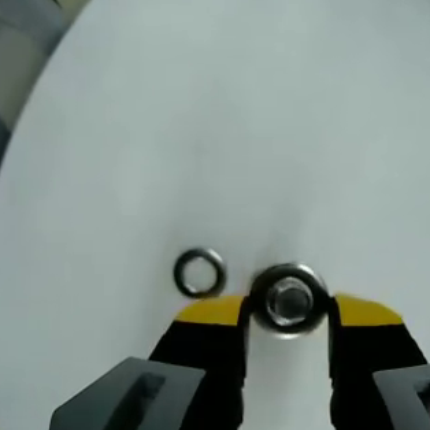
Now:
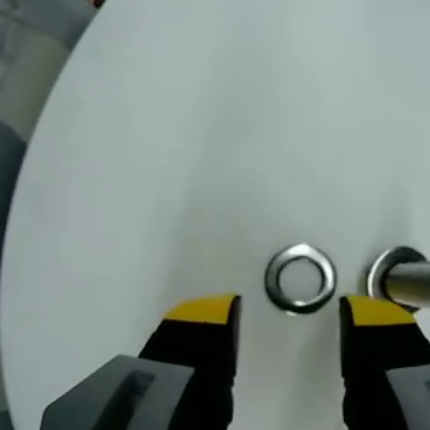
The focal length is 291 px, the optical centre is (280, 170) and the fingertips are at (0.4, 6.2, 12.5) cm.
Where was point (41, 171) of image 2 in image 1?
[23, 165]
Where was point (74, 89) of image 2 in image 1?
[55, 92]
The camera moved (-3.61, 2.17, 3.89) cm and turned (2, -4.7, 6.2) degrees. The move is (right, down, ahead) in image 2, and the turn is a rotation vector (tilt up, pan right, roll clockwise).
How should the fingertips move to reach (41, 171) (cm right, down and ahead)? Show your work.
In image 1: (23, 165)
Lens distortion: too large to triangulate
Depth by eye ≈ 15.1 cm
Right of the camera ≈ -16.5 cm
Down from the camera ≈ 0.1 cm
From the fingertips = (right, down, depth) − fingertips = (-16.5, 0.1, 15.1) − (0.4, 6.2, 12.5) = (-16.9, -6.1, 2.6) cm
Between the fingers? no
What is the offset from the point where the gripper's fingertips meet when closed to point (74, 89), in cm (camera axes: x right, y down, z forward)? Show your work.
In image 1: (55, 92)
Lens distortion: too large to triangulate
Depth by eye ≈ 17.2 cm
Right of the camera ≈ -15.4 cm
Down from the camera ≈ -6.0 cm
From the fingertips = (right, down, depth) − fingertips = (-15.4, -6.0, 17.2) − (0.4, 6.2, 12.5) = (-15.8, -12.2, 4.7) cm
Between the fingers? no
